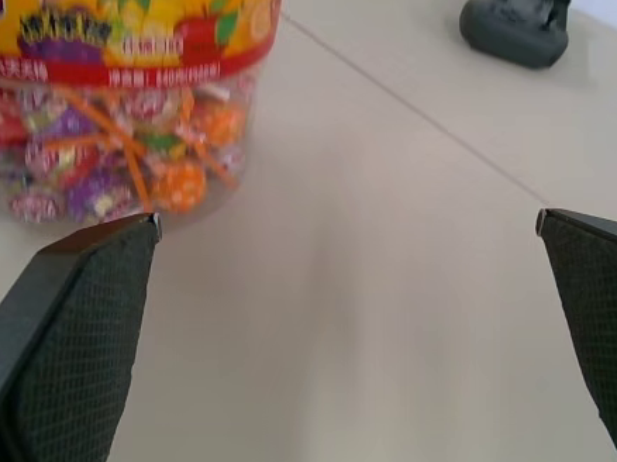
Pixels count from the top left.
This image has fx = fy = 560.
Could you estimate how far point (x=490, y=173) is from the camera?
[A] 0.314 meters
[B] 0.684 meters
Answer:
A
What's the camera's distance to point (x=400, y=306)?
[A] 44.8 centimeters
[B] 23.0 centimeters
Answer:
B
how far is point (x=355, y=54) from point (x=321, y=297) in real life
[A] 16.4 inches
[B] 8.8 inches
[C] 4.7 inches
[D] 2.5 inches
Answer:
B
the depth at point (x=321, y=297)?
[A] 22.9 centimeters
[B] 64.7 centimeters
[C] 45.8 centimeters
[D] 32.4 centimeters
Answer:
A
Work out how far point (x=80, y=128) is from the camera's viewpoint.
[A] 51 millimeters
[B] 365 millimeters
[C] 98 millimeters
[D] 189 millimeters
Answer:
D
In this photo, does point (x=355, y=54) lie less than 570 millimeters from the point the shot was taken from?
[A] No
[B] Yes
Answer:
B
